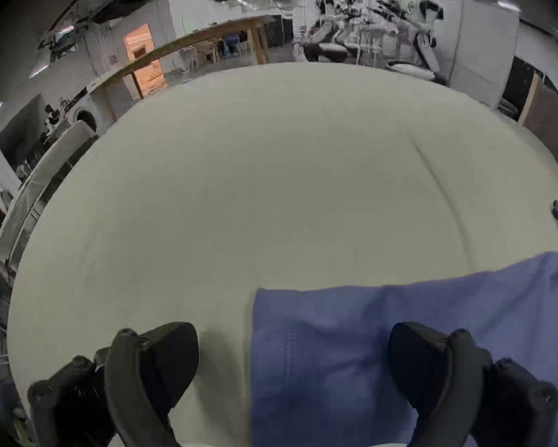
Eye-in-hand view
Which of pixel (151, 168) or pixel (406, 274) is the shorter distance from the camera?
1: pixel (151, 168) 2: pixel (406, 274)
2
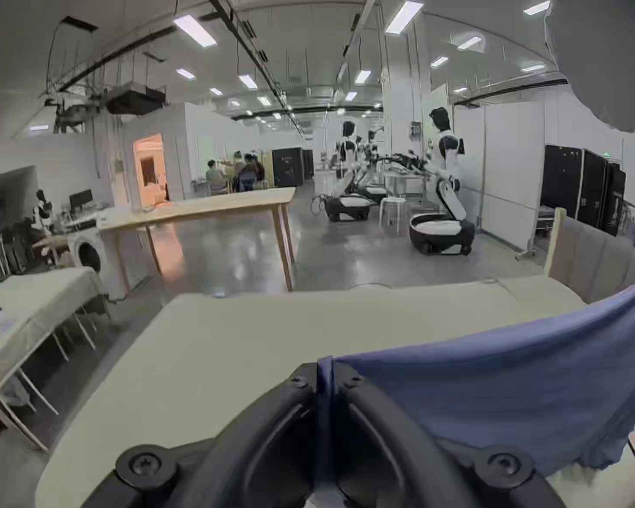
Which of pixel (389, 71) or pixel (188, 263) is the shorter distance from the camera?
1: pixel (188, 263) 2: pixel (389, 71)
1
